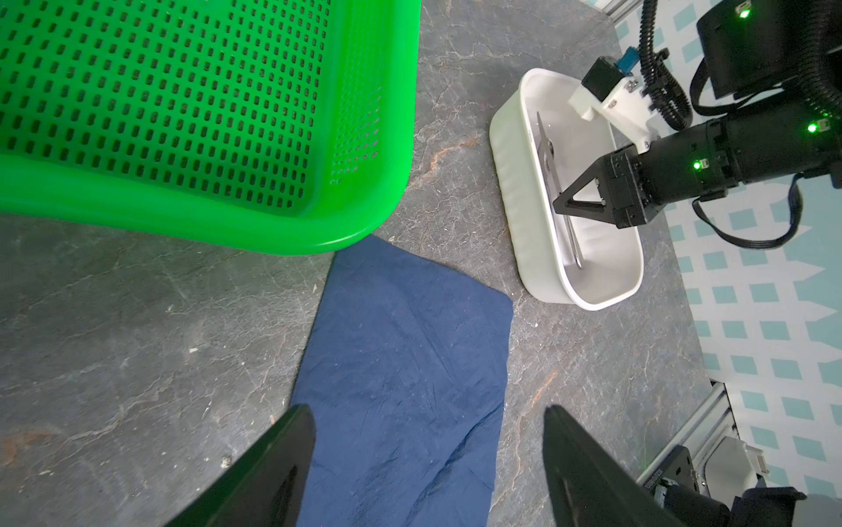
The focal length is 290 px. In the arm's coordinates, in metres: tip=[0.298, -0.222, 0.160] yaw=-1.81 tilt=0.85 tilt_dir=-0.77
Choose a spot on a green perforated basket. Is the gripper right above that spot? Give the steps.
Green perforated basket: pixel (214, 121)
Where the gripper would land: (324, 372)
Error right in the picture ≈ -0.088 m
Error up in the picture ≈ 0.162 m
Picture right, in the arm's axes = (cos(yaw), sin(yaw)) = (cos(-1.81), sin(-1.81)) = (-0.237, -0.972)
Picture up, in the arm's axes = (-sin(yaw), cos(yaw)) = (0.972, -0.237)
Move = error right × picture right + error up × picture up = -0.088 × (-0.237, -0.972) + 0.162 × (0.972, -0.237) = (0.178, 0.047) m
New position = tip + move = (0.298, -0.222) + (0.178, 0.047) = (0.476, -0.175) m
Distance to move = √(0.178² + 0.047²) = 0.184 m
Lined up (within 0.02 m)? 0.184 ≥ 0.02, so no
